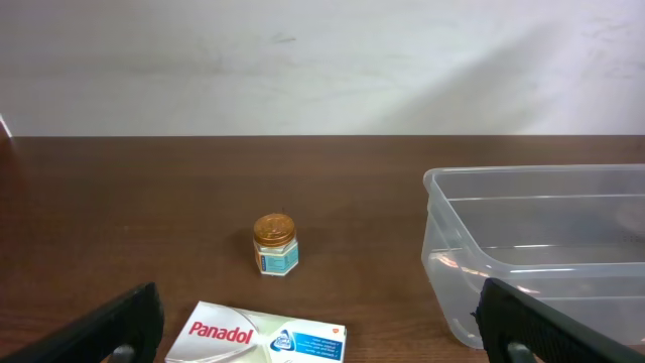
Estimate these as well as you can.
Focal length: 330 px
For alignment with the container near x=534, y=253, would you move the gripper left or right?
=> Should be right.
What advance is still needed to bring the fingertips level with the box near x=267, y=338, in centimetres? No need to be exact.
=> Approx. 9cm.
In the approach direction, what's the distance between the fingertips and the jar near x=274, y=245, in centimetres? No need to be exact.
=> About 17cm along the axis.
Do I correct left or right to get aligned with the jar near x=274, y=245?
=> Pretty sure it's left.
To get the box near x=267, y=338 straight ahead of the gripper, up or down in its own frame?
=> Go down.
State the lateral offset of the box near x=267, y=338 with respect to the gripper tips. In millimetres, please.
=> From here, 40mm to the left.
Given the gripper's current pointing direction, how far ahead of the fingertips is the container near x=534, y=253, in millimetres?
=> Estimated 213mm.
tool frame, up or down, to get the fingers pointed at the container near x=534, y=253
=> Move the gripper down.
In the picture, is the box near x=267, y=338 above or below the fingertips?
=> The box near x=267, y=338 appears below the fingertips in the picture.
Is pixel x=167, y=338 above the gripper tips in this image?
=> No.
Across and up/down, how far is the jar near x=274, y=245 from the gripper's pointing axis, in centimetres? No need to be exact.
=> Shift 4cm to the left and 11cm down.
